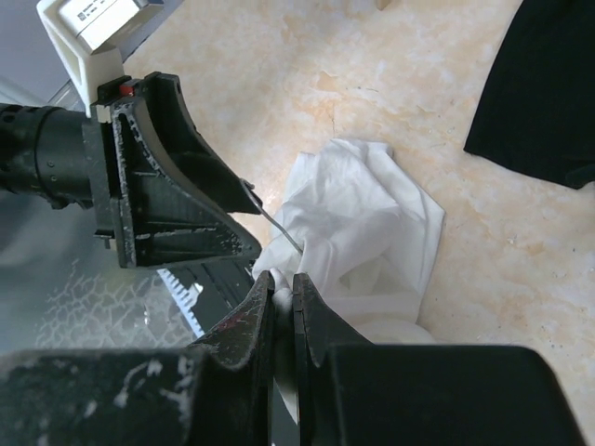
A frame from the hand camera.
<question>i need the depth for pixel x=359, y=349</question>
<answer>approx. 0.034m</answer>
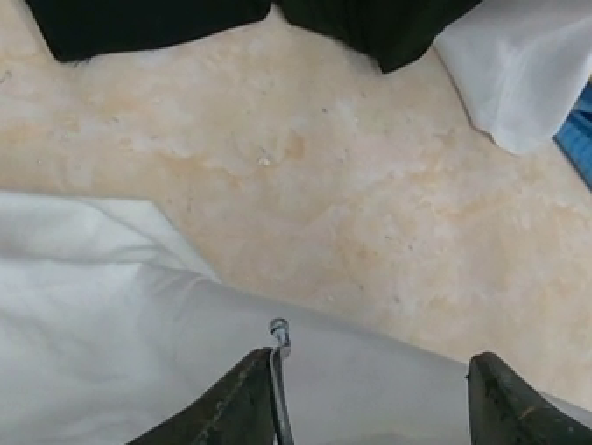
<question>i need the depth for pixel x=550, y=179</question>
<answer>approx. 0.582m</answer>
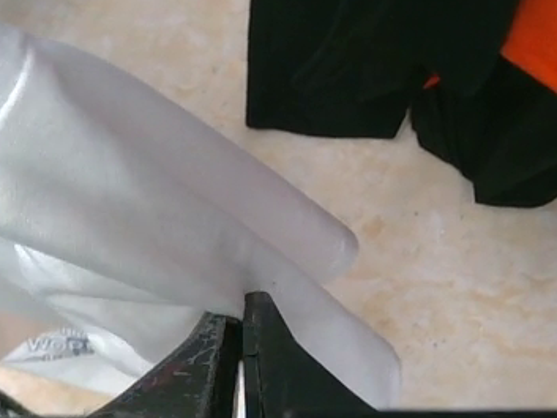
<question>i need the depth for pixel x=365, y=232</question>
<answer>approx. 0.526m</answer>
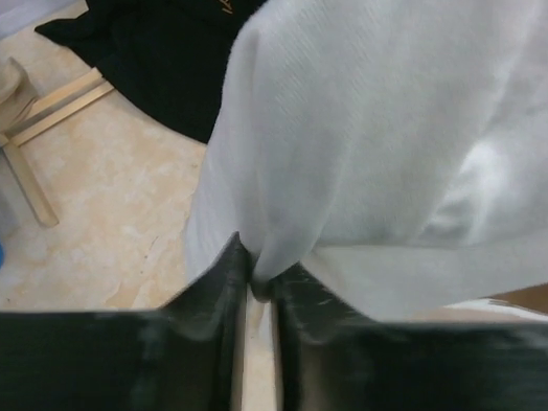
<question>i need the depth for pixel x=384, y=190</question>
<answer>approx. 0.146m</answer>
